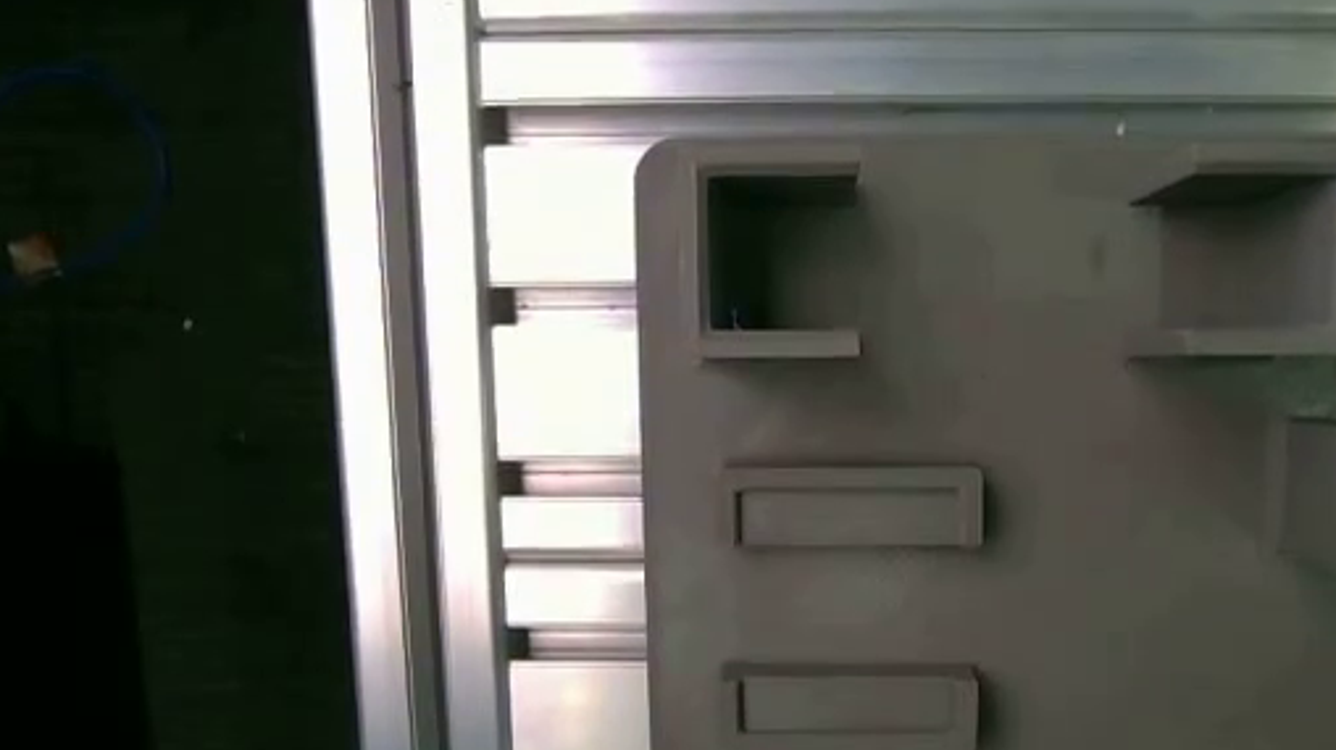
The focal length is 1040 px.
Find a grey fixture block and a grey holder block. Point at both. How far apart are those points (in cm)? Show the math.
Grey fixture block: at (782, 506), depth ≈ 22.8 cm
Grey holder block: at (1268, 222), depth ≈ 21.2 cm
Offset across the image ≈ 11.6 cm
Depth offset = 22.8 - 21.2 = 1.6 cm
Straight-line distance = √(offset across the image² + depth offset²) = √(11.6² + 1.6²) = 11.7 cm
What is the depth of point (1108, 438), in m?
0.23
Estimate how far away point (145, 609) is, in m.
1.12
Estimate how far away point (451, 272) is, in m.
0.24
